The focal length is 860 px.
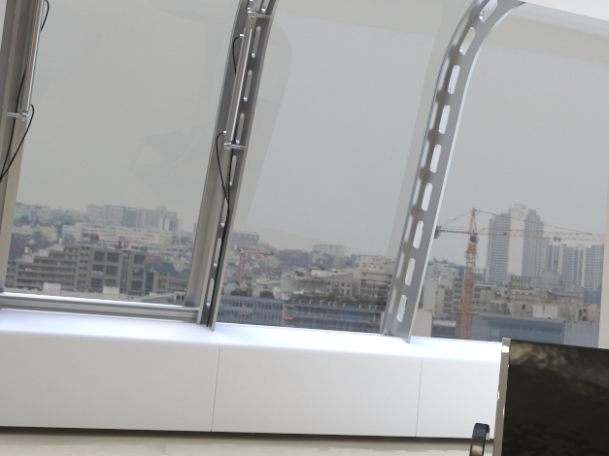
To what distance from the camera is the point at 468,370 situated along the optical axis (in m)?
6.49

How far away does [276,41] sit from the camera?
5.89 metres

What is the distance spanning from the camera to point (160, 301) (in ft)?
20.1

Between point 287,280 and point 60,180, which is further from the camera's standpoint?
point 287,280

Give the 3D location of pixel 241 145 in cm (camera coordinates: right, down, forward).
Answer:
(-43, -56, 577)

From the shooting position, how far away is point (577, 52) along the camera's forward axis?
6586mm

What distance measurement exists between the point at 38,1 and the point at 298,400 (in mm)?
3114

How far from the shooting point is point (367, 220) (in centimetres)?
651

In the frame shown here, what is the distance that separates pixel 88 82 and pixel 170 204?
1.00m

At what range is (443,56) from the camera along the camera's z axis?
6322 mm

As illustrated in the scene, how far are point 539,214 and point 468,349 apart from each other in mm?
1261

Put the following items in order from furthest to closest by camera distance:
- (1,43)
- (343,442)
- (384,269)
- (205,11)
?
(384,269) > (343,442) > (205,11) > (1,43)

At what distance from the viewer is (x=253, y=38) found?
19.0 feet

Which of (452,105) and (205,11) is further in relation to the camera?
(452,105)

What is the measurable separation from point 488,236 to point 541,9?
71.2 inches

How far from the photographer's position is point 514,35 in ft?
20.8

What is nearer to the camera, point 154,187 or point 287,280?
point 154,187

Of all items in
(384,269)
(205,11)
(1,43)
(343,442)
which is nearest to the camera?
(1,43)

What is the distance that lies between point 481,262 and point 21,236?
353 cm

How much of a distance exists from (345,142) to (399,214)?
0.75m

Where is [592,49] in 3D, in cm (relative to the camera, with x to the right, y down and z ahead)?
(220, -136, 660)

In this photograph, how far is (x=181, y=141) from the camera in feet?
19.2

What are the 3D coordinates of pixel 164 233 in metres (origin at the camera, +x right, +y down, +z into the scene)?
(-0.98, 0.04, 6.00)
